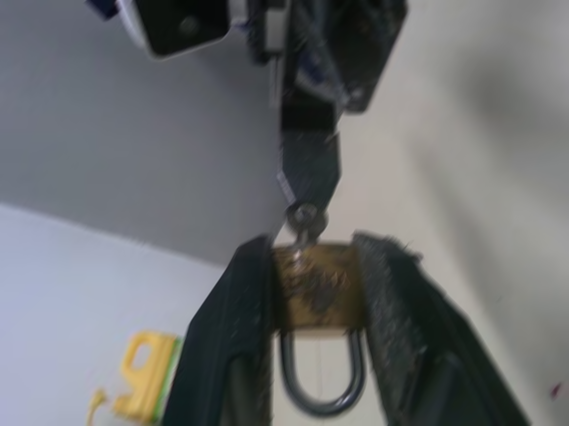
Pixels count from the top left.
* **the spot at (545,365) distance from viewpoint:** 15 centimeters
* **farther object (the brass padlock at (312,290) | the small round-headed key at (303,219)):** The small round-headed key
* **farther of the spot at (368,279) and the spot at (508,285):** The spot at (508,285)
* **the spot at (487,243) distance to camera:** 21 centimeters
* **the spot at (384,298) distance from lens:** 7 centimeters
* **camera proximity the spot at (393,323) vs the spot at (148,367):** The spot at (393,323)
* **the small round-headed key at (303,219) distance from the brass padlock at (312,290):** 3 centimeters
